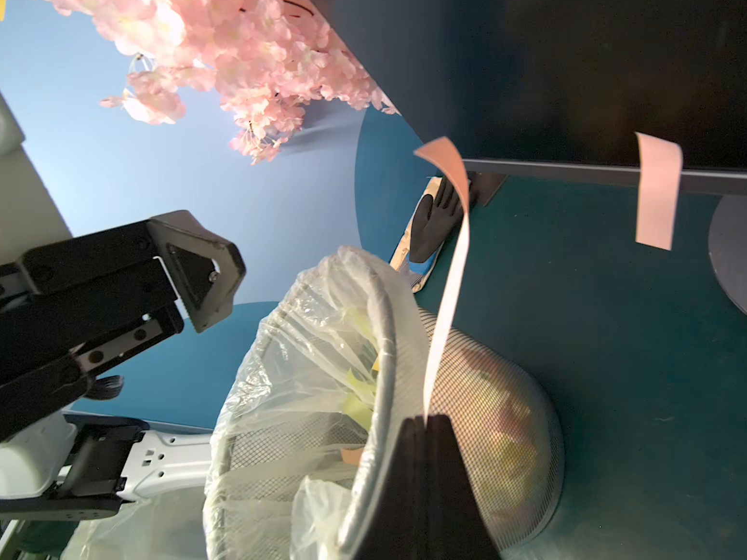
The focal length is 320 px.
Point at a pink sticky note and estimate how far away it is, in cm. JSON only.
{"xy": [661, 153], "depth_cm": 17.8}
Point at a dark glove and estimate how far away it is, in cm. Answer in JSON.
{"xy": [439, 213], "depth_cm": 64.6}
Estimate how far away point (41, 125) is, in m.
0.488
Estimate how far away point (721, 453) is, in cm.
26.3
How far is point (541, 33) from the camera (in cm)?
17.1
